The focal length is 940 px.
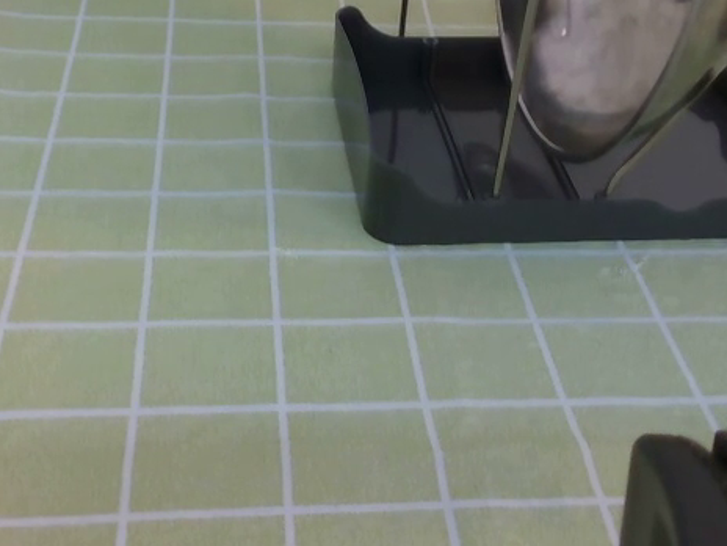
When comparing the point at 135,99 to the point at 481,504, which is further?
the point at 135,99

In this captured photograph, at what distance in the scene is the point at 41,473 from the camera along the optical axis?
11.55 inches

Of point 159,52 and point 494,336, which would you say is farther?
point 159,52

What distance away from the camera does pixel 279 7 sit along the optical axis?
22.36 inches

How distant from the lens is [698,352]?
36.1cm

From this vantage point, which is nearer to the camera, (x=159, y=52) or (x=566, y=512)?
(x=566, y=512)

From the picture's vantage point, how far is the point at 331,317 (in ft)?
1.18

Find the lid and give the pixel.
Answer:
[621, 16]

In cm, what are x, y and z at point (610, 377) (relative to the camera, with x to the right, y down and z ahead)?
(8.9, 3.8, 34.7)

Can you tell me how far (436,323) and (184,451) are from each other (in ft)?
0.36

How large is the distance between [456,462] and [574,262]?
123mm

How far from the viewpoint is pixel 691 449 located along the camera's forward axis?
106mm

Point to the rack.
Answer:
(574, 196)

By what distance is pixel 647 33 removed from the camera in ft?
1.15

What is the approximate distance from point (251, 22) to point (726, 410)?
345 millimetres

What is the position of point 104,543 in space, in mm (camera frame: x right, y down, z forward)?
(-76, 79, 276)

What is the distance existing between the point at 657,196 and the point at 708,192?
2.6 cm

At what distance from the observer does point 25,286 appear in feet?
1.18

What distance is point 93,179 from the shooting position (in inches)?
16.40
